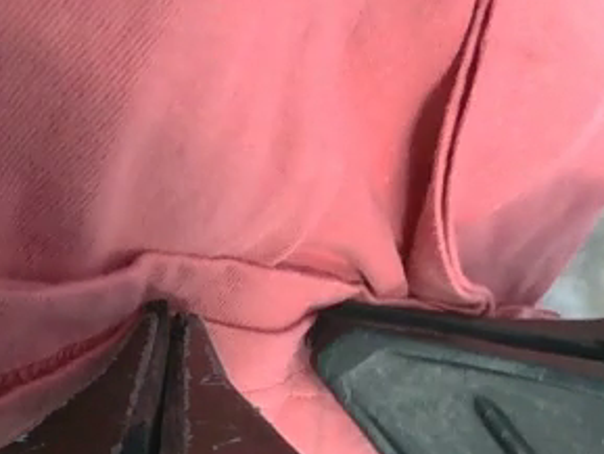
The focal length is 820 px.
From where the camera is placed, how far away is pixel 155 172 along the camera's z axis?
11.8 centimetres

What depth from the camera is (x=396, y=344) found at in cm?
16.9

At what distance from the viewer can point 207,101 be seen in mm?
117

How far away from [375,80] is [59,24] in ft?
0.240

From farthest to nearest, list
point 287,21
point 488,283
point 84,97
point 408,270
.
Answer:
point 488,283, point 408,270, point 287,21, point 84,97

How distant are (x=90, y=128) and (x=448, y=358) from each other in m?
0.096

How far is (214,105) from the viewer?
11.8cm

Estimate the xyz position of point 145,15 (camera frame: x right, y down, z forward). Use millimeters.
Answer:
(-19, -26, 99)

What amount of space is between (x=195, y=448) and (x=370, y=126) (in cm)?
9.0

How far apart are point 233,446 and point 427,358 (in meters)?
0.090

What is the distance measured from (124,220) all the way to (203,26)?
0.103 feet

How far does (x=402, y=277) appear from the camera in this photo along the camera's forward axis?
0.635 ft

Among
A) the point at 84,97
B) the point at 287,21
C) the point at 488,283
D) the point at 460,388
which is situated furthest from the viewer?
the point at 488,283

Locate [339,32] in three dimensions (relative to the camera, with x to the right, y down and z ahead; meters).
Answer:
(0.006, -0.032, 0.137)

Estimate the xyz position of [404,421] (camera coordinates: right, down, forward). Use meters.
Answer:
(0.021, 0.040, 0.173)

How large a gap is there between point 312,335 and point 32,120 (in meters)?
0.099

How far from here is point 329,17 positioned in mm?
131

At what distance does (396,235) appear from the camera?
185 millimetres

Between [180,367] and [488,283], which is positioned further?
[488,283]

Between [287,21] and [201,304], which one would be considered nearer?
[287,21]

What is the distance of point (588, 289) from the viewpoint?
1.106 ft

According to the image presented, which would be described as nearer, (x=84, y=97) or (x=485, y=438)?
(x=84, y=97)

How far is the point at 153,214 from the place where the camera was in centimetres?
12.4
